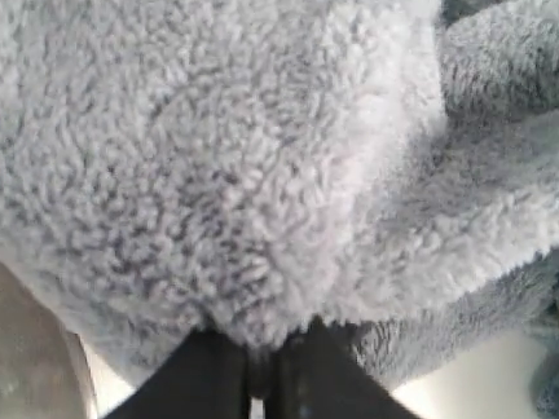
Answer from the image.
Is the spot at (295, 334) more remote from the camera than the spot at (7, 405)?
Answer: no
quick q: the spot at (309, 378) farther from cam than the spot at (30, 396)?
Answer: no
Range to the spot at (149, 393)?
Answer: I'd estimate 3.0 in.
Estimate the camera's range to the spot at (311, 295).
Answer: The depth is 4.0 in.
